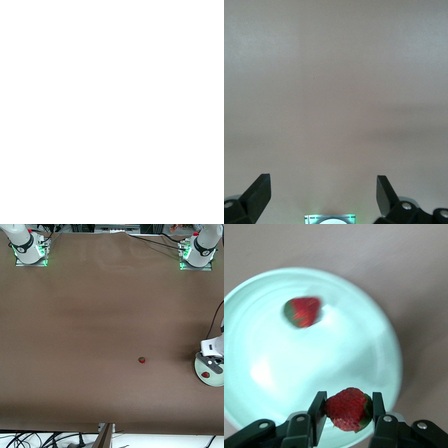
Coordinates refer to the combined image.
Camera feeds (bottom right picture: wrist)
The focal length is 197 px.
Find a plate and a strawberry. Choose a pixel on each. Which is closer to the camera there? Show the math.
Plate: at (254, 372), depth ≈ 21.6 cm
Strawberry: at (348, 408), depth ≈ 13.9 cm
Depths: 13.9 < 21.6
Closer to the camera: strawberry
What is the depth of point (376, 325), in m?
0.190
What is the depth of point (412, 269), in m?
0.193
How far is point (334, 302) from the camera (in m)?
0.194
